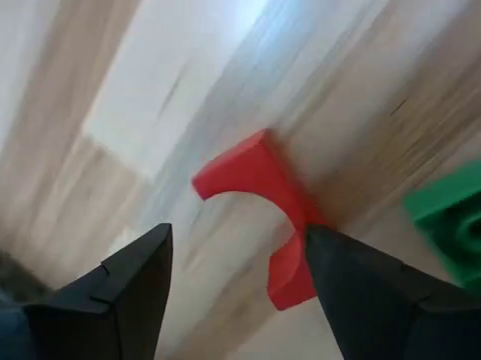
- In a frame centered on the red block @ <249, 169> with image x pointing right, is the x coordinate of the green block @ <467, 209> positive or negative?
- positive
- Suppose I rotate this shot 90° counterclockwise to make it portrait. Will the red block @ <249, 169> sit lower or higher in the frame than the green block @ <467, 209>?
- lower
